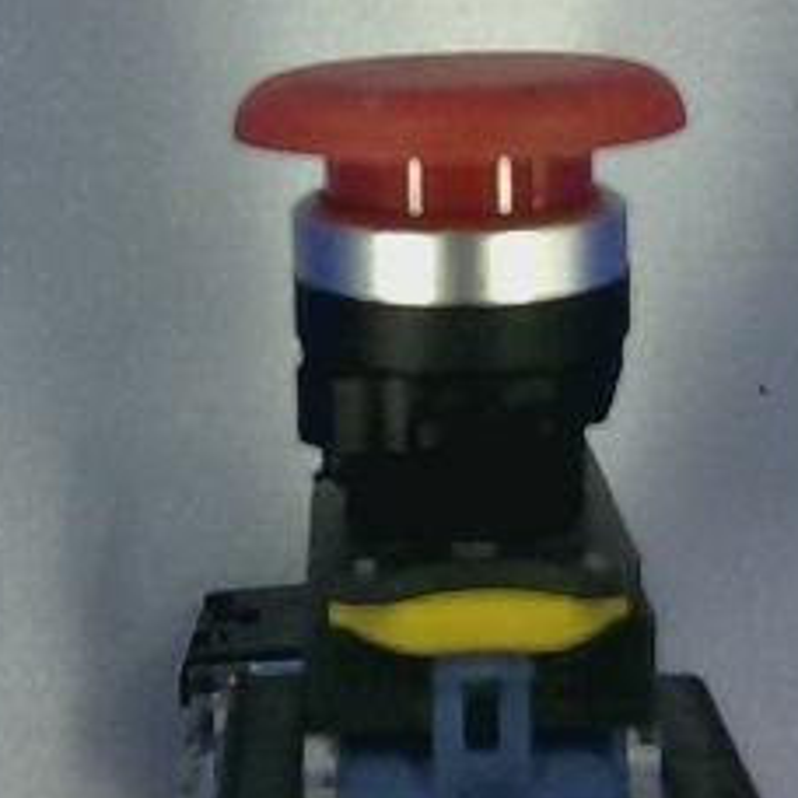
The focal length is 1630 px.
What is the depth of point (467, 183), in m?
0.14
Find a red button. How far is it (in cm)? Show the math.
Pixel: (428, 138)
Opposite edges: (239, 138), (652, 138)
Size in the image = 652 - 239 = 413 px
Physical size ≈ 3.8 cm
Distance from the camera = focal length * physical size / size in the image = 1630 * 3.8 / 413 = 15.0 cm
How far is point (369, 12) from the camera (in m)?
0.23
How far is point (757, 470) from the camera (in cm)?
23.2
